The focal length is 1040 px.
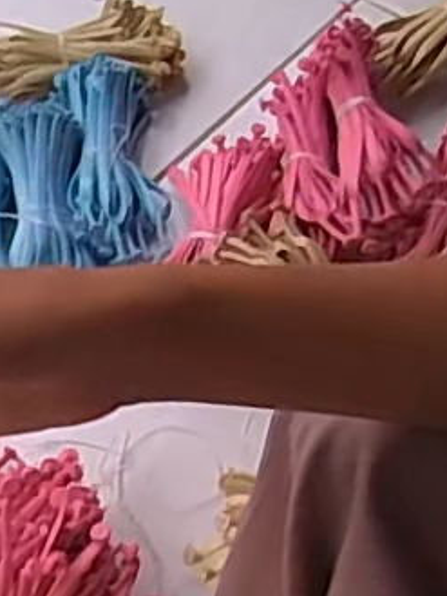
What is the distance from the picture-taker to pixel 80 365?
304 millimetres

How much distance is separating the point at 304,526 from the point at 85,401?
0.510ft

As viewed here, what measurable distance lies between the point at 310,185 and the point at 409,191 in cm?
8.5

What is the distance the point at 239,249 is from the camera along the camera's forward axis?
81.0 centimetres

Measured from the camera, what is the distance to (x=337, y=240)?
81.0cm

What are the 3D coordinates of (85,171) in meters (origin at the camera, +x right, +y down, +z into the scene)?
(-0.119, -0.110, 0.893)

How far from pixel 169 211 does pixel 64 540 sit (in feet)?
1.021

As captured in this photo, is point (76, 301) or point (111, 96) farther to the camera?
point (111, 96)

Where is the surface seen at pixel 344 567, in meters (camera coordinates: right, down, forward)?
(0.047, 0.103, 0.406)

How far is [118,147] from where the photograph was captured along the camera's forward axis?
92.2 cm

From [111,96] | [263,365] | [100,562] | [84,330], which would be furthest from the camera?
[111,96]

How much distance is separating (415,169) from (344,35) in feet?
0.444

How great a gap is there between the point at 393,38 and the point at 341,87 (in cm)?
9.9

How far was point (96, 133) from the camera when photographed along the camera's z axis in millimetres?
923

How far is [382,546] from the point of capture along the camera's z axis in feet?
1.301

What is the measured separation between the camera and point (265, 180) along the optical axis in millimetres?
891

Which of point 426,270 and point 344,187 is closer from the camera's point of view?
point 426,270

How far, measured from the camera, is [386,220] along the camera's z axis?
813 mm

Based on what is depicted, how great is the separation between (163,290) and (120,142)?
0.630 m

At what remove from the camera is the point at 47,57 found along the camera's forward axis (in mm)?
962

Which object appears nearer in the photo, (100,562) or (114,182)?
(100,562)

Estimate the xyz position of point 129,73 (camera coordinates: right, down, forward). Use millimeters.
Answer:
(-87, -207, 950)

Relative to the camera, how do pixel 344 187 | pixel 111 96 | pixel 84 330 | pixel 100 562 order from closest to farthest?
1. pixel 84 330
2. pixel 100 562
3. pixel 344 187
4. pixel 111 96
